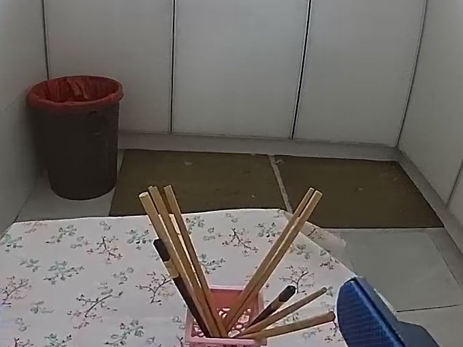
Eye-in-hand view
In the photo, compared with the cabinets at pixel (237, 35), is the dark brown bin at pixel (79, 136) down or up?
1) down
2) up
1
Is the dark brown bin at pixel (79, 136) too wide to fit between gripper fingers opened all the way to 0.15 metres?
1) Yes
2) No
1
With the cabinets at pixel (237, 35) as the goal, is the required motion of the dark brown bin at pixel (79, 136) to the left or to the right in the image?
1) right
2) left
1
